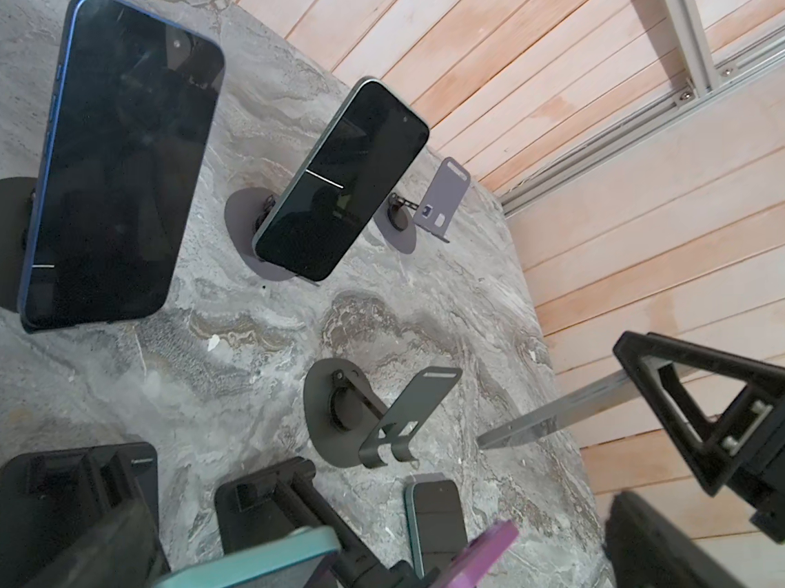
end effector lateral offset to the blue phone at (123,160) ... 11.7 cm to the left.
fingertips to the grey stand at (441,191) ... 43.6 cm.
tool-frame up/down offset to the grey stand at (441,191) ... 8.7 cm down.
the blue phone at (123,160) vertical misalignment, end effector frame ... 2.8 cm up.
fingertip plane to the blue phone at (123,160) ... 14.5 cm.
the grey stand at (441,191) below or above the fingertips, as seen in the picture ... Above.
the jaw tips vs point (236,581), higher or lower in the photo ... Higher.
